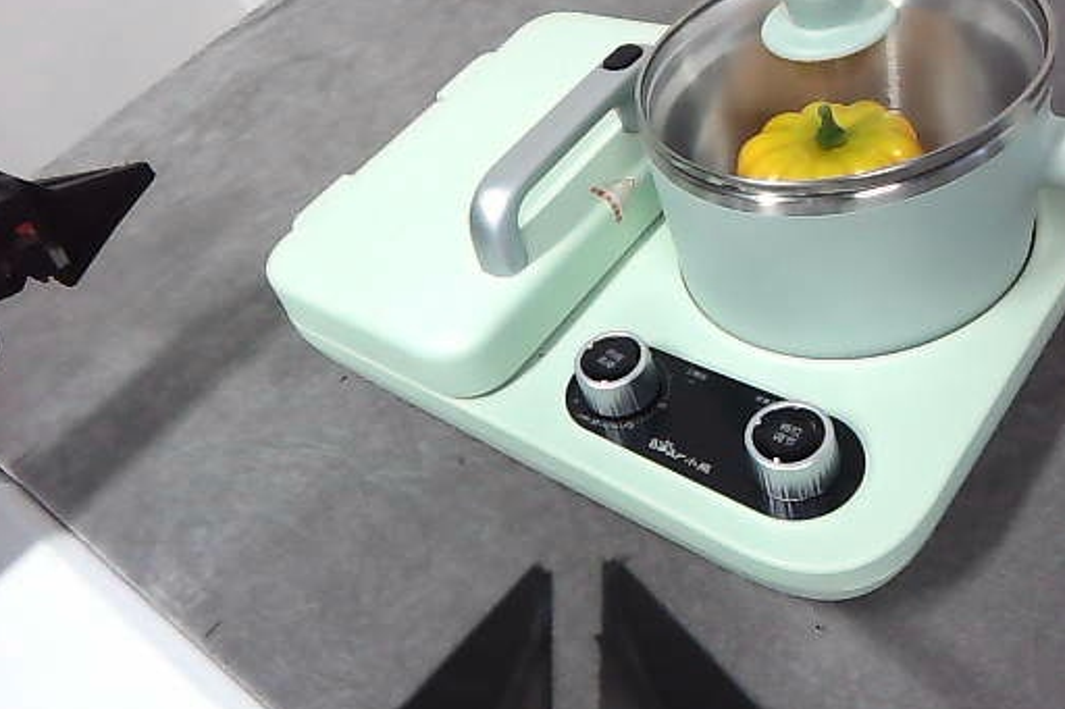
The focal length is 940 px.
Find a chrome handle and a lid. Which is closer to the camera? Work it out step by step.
Chrome handle: pixel (537, 167), depth: about 41.7 cm
Lid: pixel (837, 5), depth: about 34.1 cm
Compare the depths: 34.1 < 41.7
Closer: lid
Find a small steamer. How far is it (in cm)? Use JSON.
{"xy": [868, 229], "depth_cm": 33.4}
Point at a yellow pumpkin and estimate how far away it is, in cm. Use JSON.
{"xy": [830, 144], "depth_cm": 39.2}
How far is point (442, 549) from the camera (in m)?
0.448
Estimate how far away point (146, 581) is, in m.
0.487
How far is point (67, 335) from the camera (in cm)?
65.4
